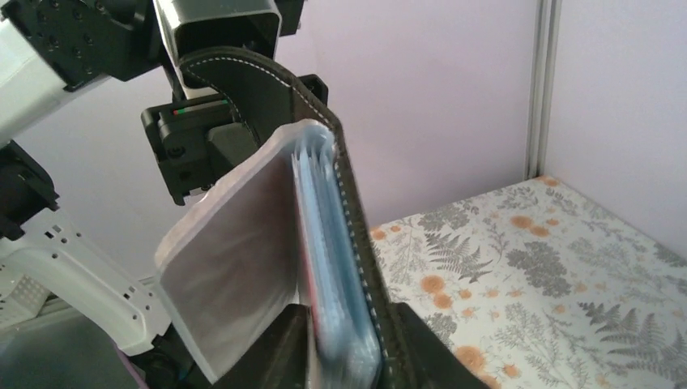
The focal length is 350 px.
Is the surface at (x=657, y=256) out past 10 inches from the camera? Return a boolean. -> true
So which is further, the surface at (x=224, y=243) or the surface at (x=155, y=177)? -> the surface at (x=155, y=177)
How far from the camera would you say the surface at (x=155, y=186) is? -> 26.8 inches
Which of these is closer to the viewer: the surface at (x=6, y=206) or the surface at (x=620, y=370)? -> the surface at (x=6, y=206)
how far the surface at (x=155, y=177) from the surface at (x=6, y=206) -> 13.5 inches
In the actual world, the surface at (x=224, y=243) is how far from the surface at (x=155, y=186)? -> 26.6 inches
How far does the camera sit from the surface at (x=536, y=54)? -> 27.3 inches
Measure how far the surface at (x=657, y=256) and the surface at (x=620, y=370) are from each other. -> 9.4 inches
